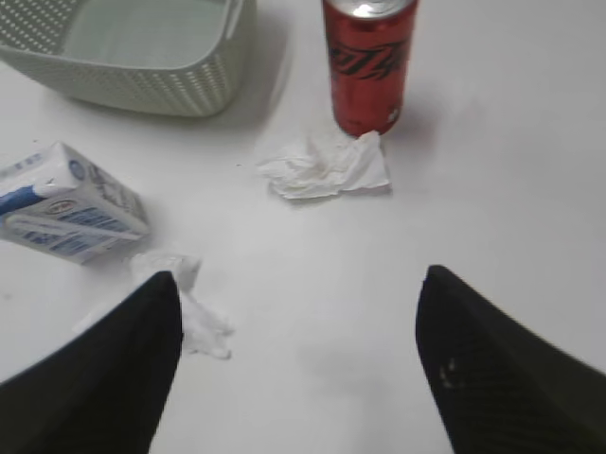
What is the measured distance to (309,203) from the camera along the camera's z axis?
0.372 metres

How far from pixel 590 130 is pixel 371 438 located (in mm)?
286

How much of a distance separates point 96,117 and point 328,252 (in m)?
0.241

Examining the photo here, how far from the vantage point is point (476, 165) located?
0.368 metres

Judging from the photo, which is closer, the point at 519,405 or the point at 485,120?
the point at 519,405

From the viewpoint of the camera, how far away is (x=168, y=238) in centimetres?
37.5

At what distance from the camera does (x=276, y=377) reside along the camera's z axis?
334mm

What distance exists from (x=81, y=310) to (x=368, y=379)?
0.224 meters

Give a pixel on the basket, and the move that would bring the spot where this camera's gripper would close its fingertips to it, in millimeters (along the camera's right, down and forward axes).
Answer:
(133, 87), offset (-125, -115, 222)

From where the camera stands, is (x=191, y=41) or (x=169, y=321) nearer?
(x=169, y=321)

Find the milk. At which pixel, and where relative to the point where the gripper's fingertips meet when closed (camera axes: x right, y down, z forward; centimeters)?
(66, 202), offset (-14.7, -3.0, 17.0)

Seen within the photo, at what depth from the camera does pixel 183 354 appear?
34.5 centimetres

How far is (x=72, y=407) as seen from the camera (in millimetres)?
68

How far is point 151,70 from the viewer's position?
31.6 centimetres

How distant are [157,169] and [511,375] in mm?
363

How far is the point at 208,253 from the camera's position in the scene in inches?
14.47

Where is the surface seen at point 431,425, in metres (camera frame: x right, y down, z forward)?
(0.085, 0.145, 0.315)

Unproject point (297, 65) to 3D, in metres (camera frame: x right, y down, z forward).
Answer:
(-0.007, -0.128, 0.414)
